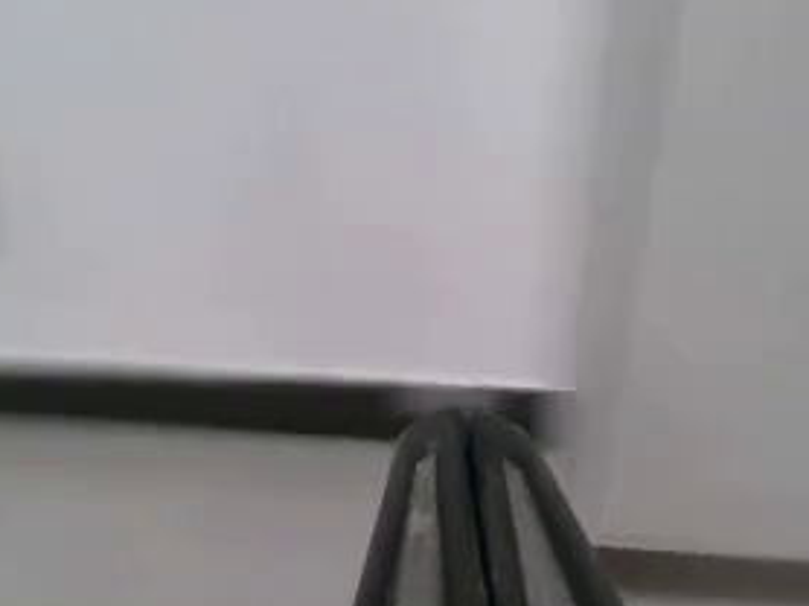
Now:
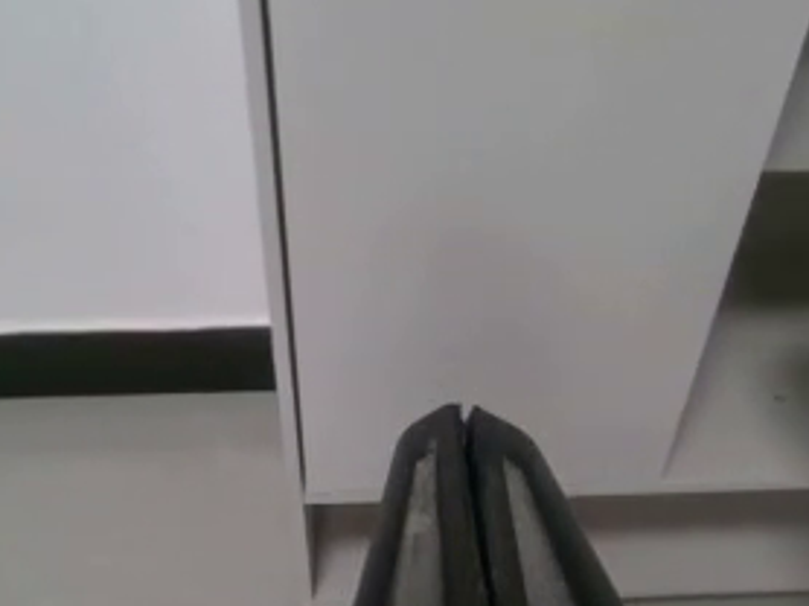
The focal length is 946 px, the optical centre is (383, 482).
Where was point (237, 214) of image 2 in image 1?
[529, 286]
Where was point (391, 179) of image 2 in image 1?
[732, 262]
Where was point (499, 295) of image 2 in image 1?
out of view
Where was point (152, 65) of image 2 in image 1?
[480, 154]
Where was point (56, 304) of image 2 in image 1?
[356, 355]
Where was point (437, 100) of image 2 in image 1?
[787, 197]
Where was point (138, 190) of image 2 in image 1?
[446, 261]
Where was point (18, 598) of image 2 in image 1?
out of view
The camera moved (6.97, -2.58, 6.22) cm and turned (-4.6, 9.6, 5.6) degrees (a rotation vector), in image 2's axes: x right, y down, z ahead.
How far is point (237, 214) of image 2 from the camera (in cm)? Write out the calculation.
Same point in image 1: (529, 286)
Lens distortion: small
Without the rotation = (529, 286) rotated by (4.6, -9.6, -5.6) degrees = (347, 202)
Parallax in x = 347 - 237 = 110 px
Pixels from centre = 347 - 383 = -36 px
Depth = (focal length * move right - pixels from centre * move ahead) / parallax = (946 * 6.97 - (-36) * 6.22) / 110 = (6593.62 - (-223.92)) / 110 = 6817.54 / 110 = 62.0 cm
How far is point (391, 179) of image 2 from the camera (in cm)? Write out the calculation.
Same point in image 1: (732, 262)
Lens distortion: small
Without the rotation = (732, 262) rotated by (4.6, -9.6, -5.6) degrees = (541, 167)
Parallax in x = 541 - 391 = 150 px
Pixels from centre = 541 - 383 = 158 px
Depth = (focal length * move right - pixels from centre * move ahead) / parallax = (946 * 6.97 - 158 * 6.22) / 150 = (6593.62 - 982.76) / 150 = 5610.86 / 150 = 37.4 cm
